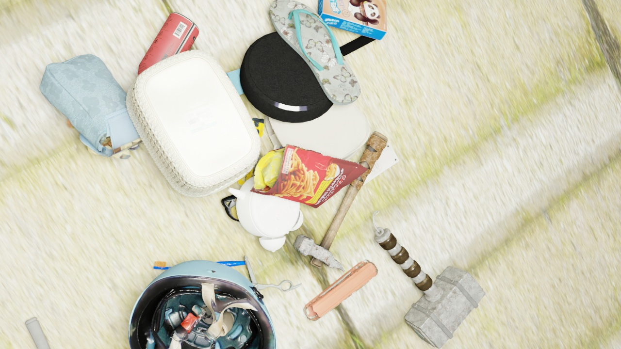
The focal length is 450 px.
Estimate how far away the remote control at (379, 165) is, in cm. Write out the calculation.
Opposite edges: (392, 146), (365, 182)
Real size across the view ~ 10.2 cm
Apparent size = sqrt((392 - 365)**2 + (182 - 146)**2) = 45 px
Depth = focal length * real size / apparent size = 450 * 10.2 / 45 = 102.0 cm
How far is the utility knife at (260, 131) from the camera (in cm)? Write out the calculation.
Opposite edges: (259, 118), (243, 183)
Real size across the view ~ 13.9 cm
Apparent size = sqrt((259 - 243)**2 + (183 - 118)**2) = 67 px
Depth = focal length * real size / apparent size = 450 * 13.9 / 67 = 93.4 cm
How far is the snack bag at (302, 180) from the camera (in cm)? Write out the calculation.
Opposite edges: (253, 191), (366, 169)
Real size across the view ~ 21.9 cm
Apparent size = sqrt((366 - 253)**2 + (191 - 169)**2) = 115 px
Depth = focal length * real size / apparent size = 450 * 21.9 / 115 = 85.7 cm
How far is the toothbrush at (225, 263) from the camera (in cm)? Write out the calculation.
Opposite edges: (153, 267), (245, 263)
Real size across the view ~ 18.4 cm
Apparent size = sqrt((245 - 153)**2 + (267 - 263)**2) = 92 px
Depth = focal length * real size / apparent size = 450 * 18.4 / 92 = 90.0 cm
